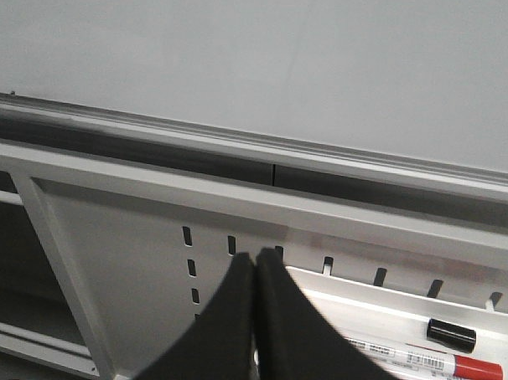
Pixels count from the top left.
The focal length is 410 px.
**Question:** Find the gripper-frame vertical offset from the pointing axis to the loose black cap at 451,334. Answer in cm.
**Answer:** Down 15.5 cm

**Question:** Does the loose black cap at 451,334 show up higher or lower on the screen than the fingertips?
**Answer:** Lower

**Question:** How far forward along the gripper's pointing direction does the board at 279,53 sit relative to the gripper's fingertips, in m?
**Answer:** 0.141 m

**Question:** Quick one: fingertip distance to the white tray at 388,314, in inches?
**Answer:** 10.0 in

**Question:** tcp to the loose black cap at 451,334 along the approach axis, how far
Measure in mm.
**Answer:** 148 mm

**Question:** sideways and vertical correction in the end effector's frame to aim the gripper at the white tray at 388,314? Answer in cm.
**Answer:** Right 10.7 cm; down 15.4 cm

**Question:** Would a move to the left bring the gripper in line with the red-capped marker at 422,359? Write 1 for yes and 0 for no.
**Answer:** 0

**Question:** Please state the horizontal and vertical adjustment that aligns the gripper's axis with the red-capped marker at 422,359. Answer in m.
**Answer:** Right 0.120 m; down 0.162 m

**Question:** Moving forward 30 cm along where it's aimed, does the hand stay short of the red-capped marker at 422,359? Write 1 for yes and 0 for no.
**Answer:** 0

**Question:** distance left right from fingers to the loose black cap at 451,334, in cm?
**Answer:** Right 14.8 cm

